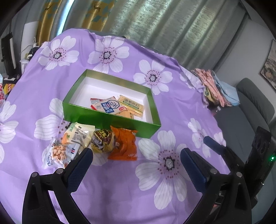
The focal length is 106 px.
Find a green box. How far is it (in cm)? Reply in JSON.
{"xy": [110, 120], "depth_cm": 25.9}
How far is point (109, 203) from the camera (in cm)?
16.2
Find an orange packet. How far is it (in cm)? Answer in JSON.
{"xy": [124, 144], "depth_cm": 23.1}
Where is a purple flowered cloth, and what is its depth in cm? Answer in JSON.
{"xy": [164, 163], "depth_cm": 29.1}
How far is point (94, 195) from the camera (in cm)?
16.2
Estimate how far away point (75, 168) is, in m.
0.069
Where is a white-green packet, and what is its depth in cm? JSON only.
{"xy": [77, 133], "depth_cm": 21.6}
